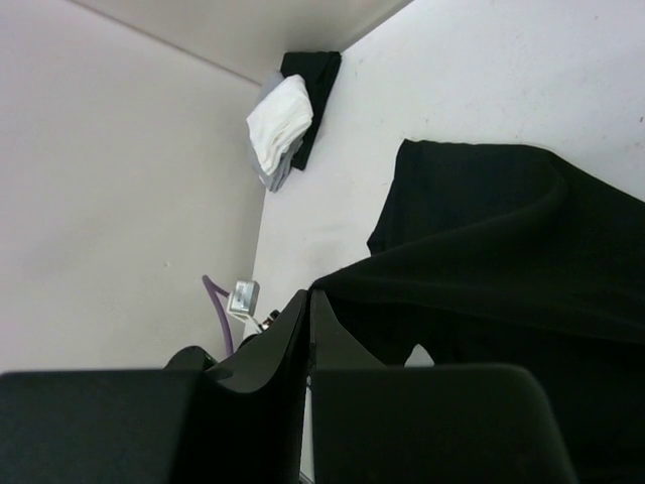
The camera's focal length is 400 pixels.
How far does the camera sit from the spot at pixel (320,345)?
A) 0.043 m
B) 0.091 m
B) 0.091 m
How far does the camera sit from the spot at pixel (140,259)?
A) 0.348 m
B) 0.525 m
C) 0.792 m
C) 0.792 m
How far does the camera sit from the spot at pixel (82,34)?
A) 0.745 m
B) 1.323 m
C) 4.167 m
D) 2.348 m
A) 0.745 m
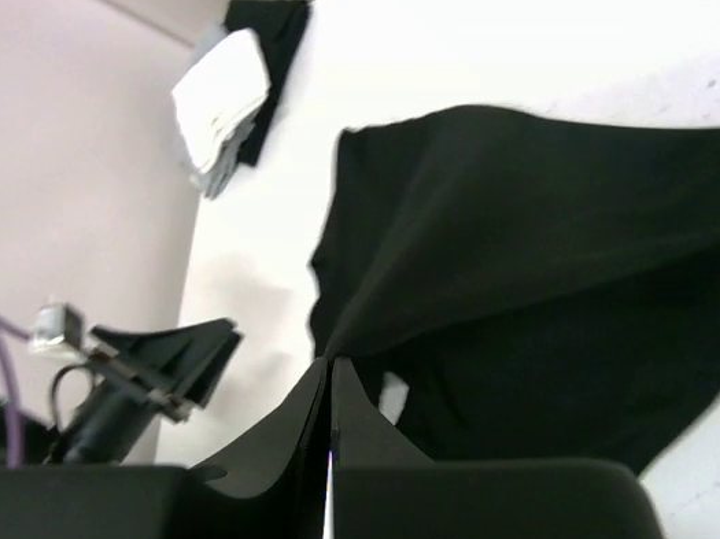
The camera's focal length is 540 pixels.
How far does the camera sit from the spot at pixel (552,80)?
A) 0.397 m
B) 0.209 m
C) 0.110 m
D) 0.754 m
A) 0.397 m
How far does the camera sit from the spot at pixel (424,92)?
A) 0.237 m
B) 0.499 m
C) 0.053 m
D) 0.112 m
B) 0.499 m
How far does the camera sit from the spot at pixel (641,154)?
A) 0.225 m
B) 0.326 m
B) 0.326 m
